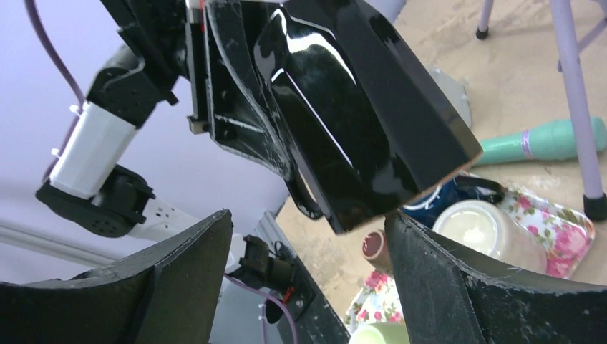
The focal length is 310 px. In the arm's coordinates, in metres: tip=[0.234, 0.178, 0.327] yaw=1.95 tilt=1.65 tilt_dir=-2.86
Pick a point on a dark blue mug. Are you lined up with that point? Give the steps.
Dark blue mug: pixel (464, 188)
Where the gripper would land if lowered straight down: below the picture
Gap right in the picture: about 0.018 m
Gap up in the picture: about 0.177 m
Picture right, in the arm's axes = (cos(yaw), sin(yaw)) = (cos(1.95), sin(1.95)) = (-0.370, 0.929)
Picture up, in the arm's axes = (-sin(yaw), cos(yaw)) = (-0.929, -0.370)
Move = gap right * picture right + gap up * picture up = 0.018 * (-0.370, 0.929) + 0.177 * (-0.929, -0.370) = (-0.171, -0.049) m
Target = tip + move = (0.234, 0.178) + (-0.171, -0.049) = (0.063, 0.129) m
Distance to move = sqrt((-0.171)^2 + (-0.049)^2) = 0.178 m
Lined up (within 0.02 m)? 0.178 >= 0.02, so no
